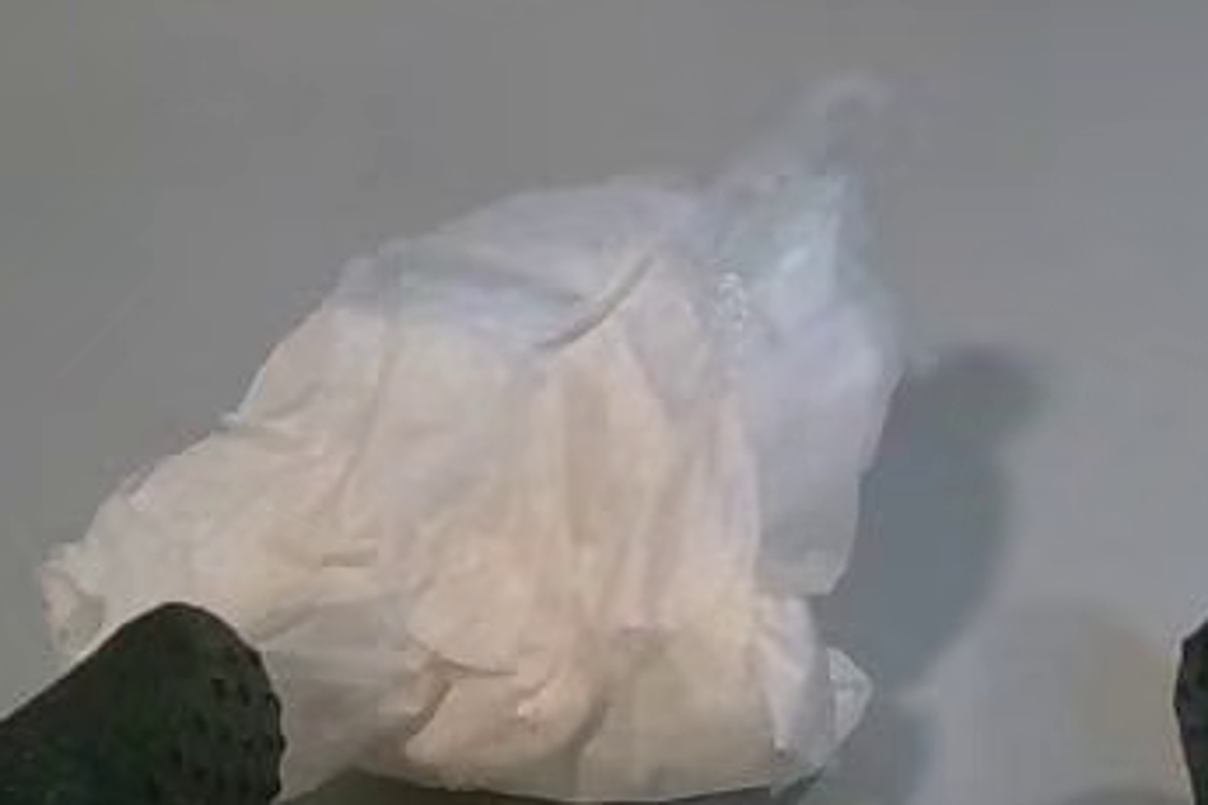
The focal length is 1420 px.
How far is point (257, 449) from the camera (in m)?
0.12
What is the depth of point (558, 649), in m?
0.11
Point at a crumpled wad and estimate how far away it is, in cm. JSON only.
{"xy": [530, 530], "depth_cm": 10.8}
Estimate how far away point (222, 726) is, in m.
0.09
